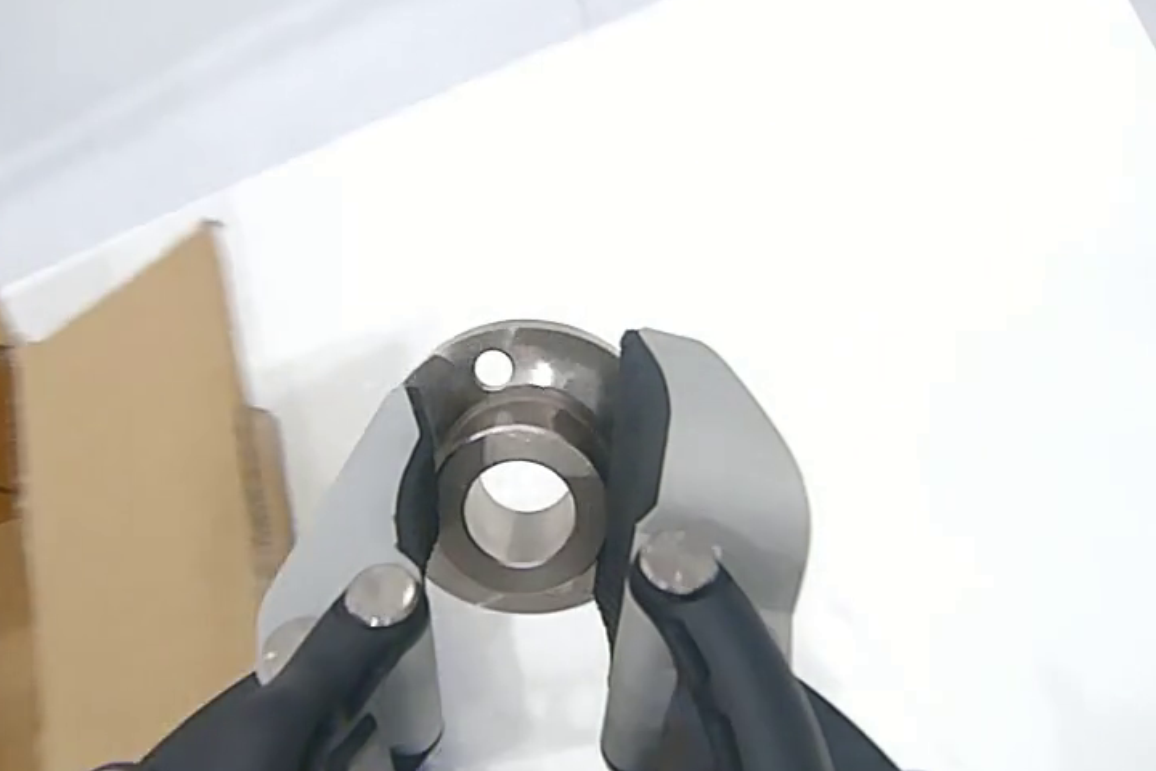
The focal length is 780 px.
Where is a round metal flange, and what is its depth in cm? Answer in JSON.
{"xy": [509, 389], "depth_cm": 12.6}
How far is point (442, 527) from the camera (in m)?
0.122
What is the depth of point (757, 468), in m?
0.098
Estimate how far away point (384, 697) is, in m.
0.084
